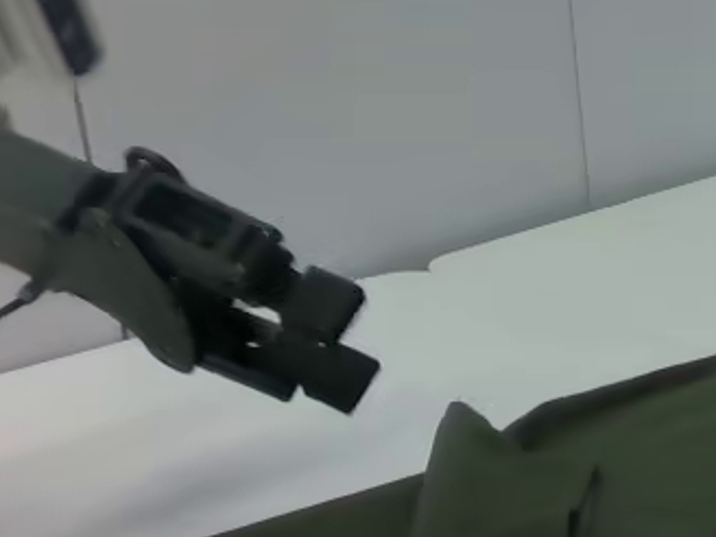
camera-to-point at (284, 77) distance	0.920 metres.
measured depth of the point at (553, 278)	0.875 metres.
the point at (352, 511) distance to camera	0.539 metres.
the point at (186, 31) depth	0.885 metres.
